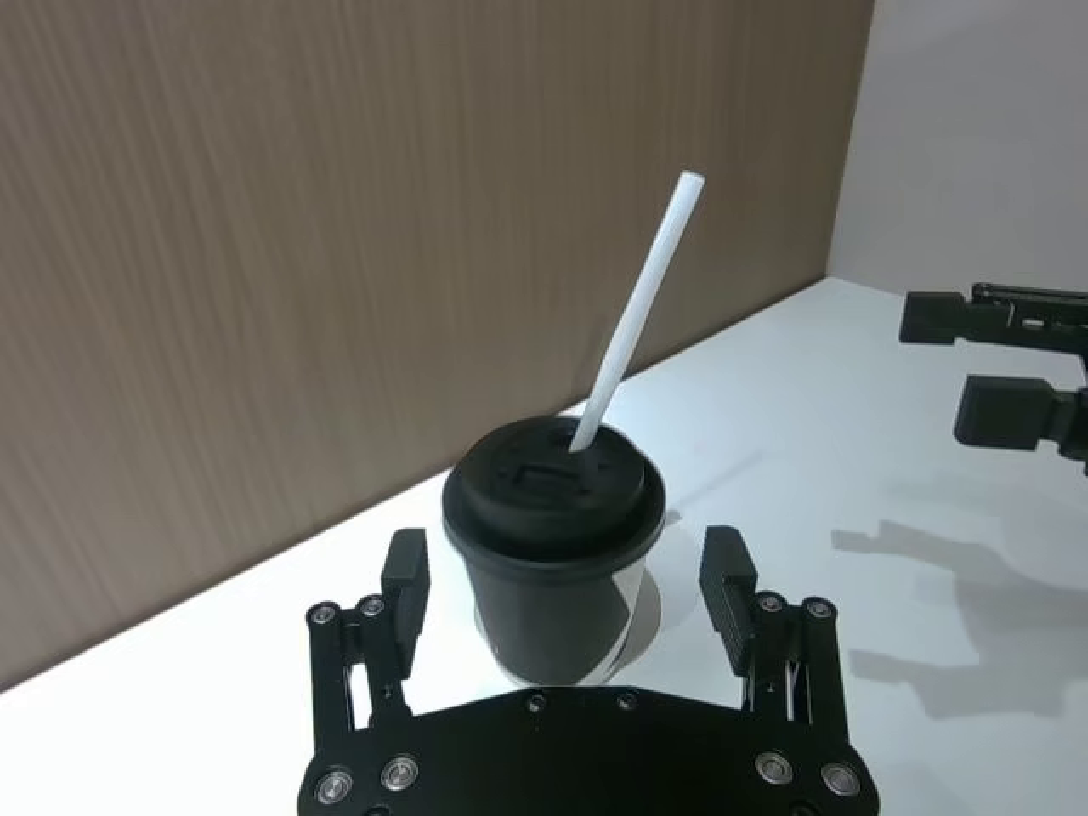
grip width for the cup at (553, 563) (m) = 0.081
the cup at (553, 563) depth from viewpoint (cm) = 24.0
